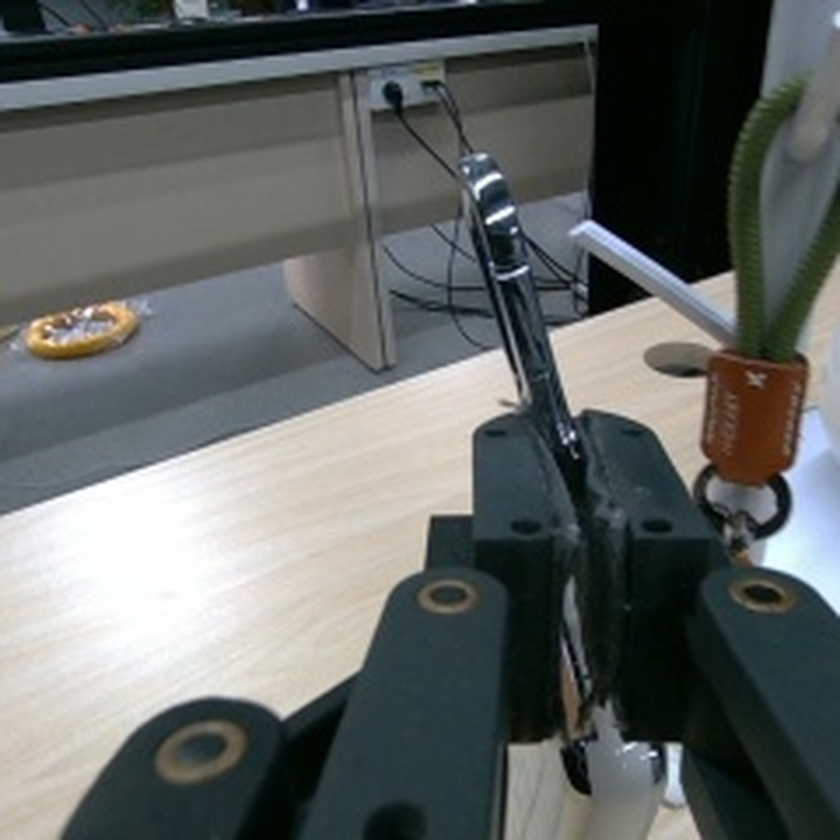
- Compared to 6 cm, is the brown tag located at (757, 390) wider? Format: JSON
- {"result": false}
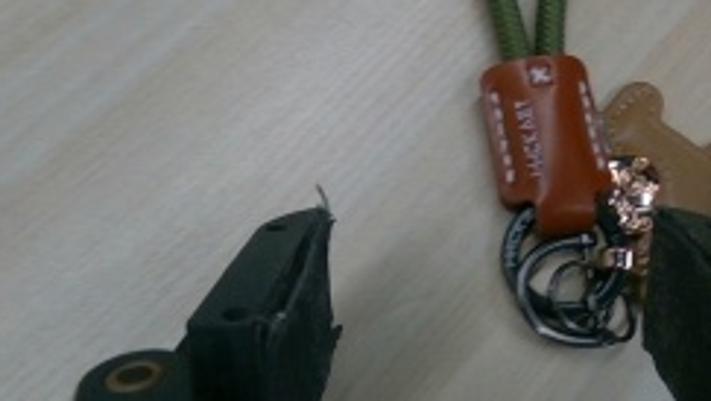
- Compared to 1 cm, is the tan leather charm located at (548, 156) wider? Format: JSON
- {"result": true}
